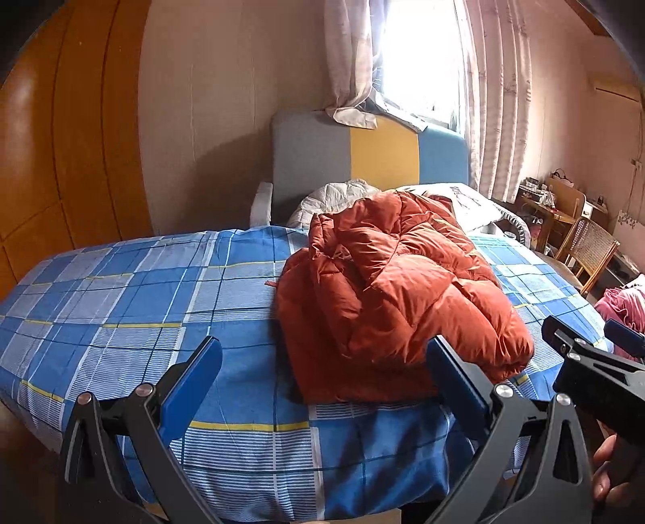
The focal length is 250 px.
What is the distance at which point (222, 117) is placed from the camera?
1.134 meters

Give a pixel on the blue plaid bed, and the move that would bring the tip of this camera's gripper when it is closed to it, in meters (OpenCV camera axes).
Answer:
(120,306), offset (-0.340, 0.028, 0.188)

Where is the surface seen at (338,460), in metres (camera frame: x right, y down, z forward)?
(0.015, 0.166, 0.170)

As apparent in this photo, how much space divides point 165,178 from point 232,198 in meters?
0.482

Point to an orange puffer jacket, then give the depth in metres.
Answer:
[395, 298], 0.192 metres

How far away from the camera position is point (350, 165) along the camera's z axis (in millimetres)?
1078

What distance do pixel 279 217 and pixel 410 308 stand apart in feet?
3.279

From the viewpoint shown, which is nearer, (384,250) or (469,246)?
(384,250)

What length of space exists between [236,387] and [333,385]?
101 mm

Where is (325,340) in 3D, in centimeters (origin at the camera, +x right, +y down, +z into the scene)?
(0.4, 7.5, 25.5)

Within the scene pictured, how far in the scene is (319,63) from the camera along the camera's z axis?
101.3 cm

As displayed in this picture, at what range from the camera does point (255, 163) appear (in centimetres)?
128.8

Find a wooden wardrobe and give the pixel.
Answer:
(60, 141)

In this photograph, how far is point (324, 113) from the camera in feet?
3.304

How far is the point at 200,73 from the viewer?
961 millimetres

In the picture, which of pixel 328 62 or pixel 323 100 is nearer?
pixel 328 62

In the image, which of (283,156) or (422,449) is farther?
(283,156)

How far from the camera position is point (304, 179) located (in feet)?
3.520

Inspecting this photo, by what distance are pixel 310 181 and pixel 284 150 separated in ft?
0.615

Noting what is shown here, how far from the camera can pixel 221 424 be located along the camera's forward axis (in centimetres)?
19.0
